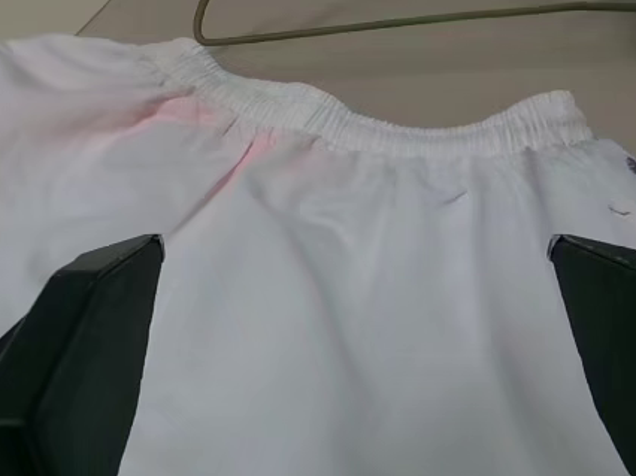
**Question:** With the spot at (x=351, y=388) as zero, what's the depth of the spot at (x=42, y=194)? Round it.
**Answer:** 0.06 m

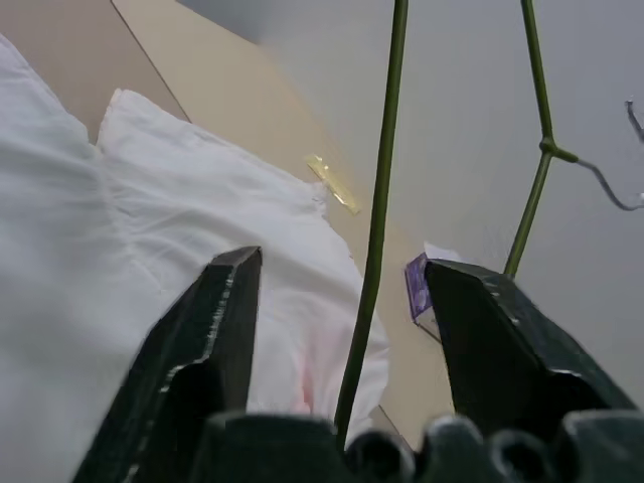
**Question:** With the spot at (x=66, y=247) as zero, what's the depth of the spot at (x=255, y=214)? Round it.
**Answer:** 0.15 m

